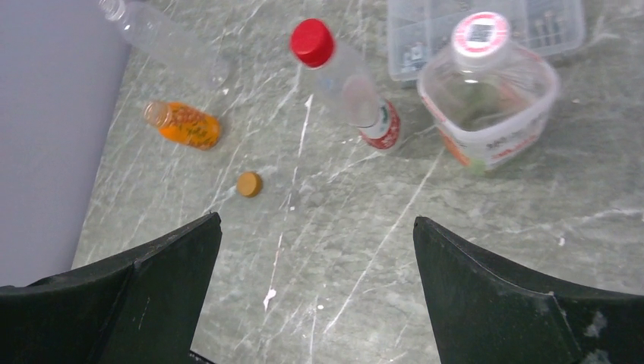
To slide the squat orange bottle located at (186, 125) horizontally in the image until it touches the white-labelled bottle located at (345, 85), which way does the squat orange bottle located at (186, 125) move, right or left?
Right
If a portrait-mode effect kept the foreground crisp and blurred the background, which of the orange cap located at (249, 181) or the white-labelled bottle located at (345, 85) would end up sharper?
The white-labelled bottle
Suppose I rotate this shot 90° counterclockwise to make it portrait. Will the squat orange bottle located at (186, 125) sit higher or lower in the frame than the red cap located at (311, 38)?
Lower
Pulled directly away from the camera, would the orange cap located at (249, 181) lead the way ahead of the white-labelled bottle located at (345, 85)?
Yes
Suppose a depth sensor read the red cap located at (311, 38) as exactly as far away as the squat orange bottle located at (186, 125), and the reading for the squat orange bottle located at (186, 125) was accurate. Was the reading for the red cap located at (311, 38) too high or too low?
Too high
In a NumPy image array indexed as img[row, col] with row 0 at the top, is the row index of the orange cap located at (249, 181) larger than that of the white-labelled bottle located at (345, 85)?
Yes
